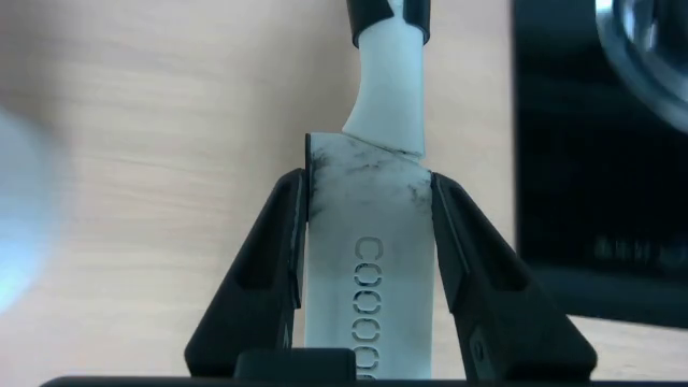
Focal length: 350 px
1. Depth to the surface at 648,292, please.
Close to 10.0 inches.
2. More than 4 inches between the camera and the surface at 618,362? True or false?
True.
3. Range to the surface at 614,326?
About 10.0 inches.
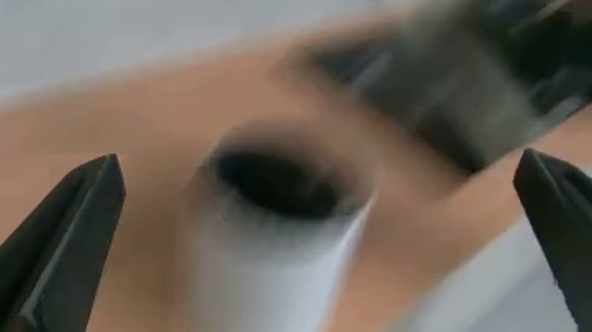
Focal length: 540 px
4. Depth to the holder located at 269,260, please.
Close to 11.7 inches.
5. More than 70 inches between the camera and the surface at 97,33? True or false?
False.
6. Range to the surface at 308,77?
About 40.1 inches.
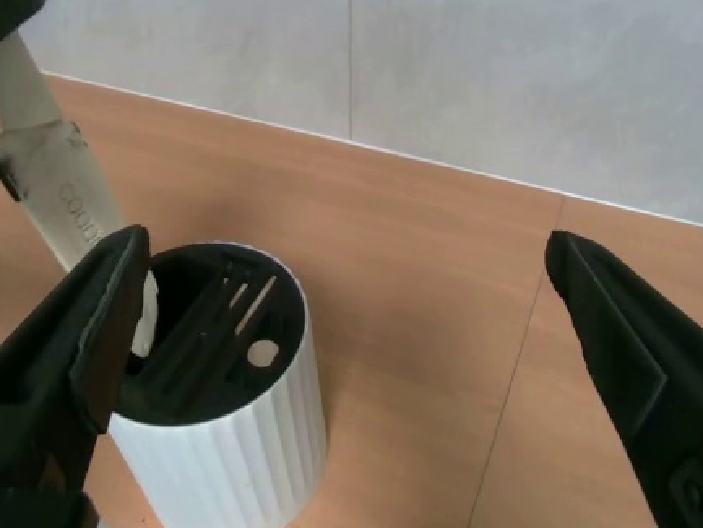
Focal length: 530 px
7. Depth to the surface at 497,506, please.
Close to 18.3 inches.
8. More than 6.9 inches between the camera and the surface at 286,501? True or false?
True.
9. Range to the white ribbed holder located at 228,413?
About 11.6 inches.
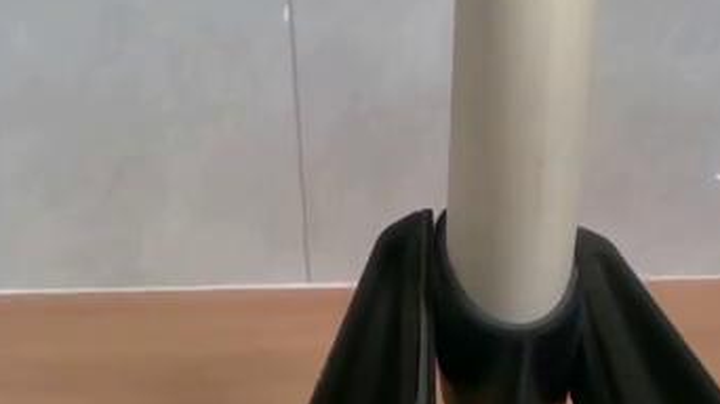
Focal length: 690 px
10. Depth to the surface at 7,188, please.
Close to 26.9 inches.
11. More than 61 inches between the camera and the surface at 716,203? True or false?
False.
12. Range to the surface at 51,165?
About 26.5 inches.
